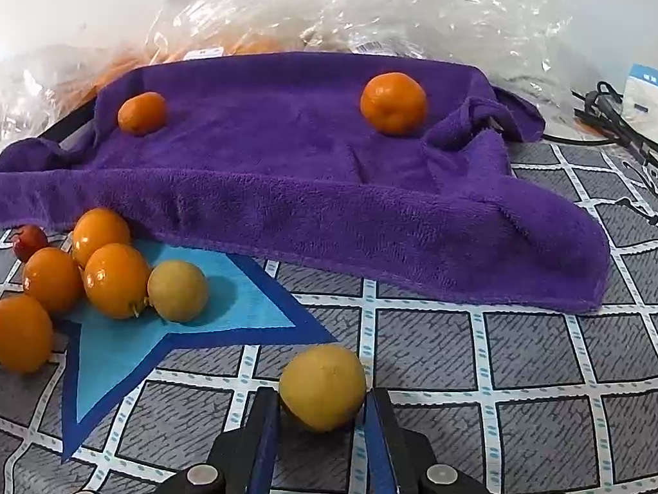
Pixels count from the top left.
Q1. If the camera moved only as far as the small yellow fruit at 322,382 is away, would it still fall short of the orange at 394,102?
A1. yes

Q2. In a depth map where nearer surfaces are rendered brighter, which of the orange at 394,102 or the small yellow fruit at 322,382 would appear brighter?
A2. the small yellow fruit

